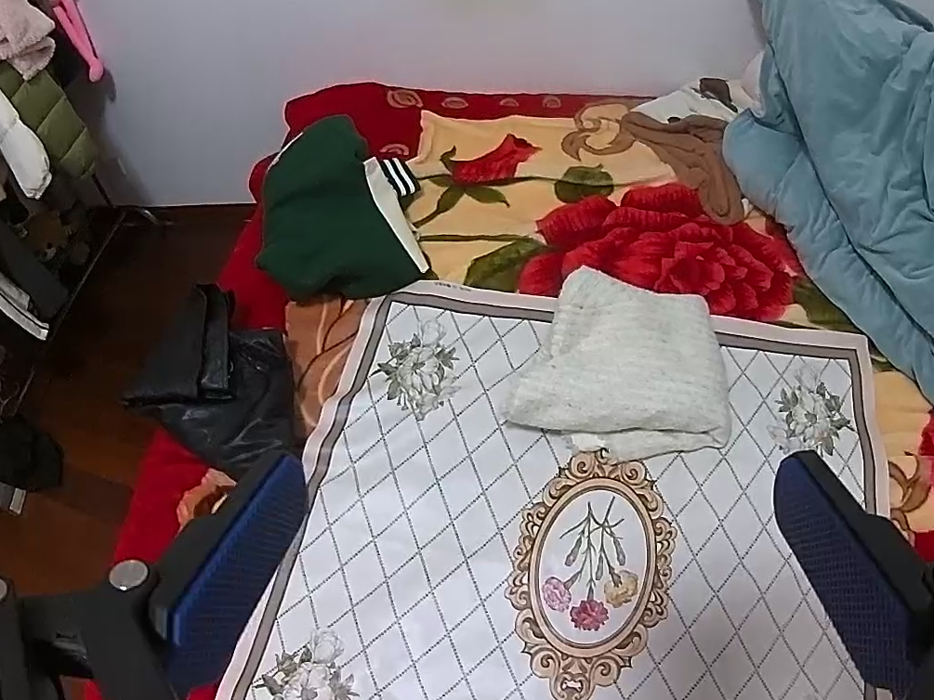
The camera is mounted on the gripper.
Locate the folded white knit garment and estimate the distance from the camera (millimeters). (624, 372), 724 mm
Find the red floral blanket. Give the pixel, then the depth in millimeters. (624, 234), 982 mm
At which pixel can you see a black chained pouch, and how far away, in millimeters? no black chained pouch in this image
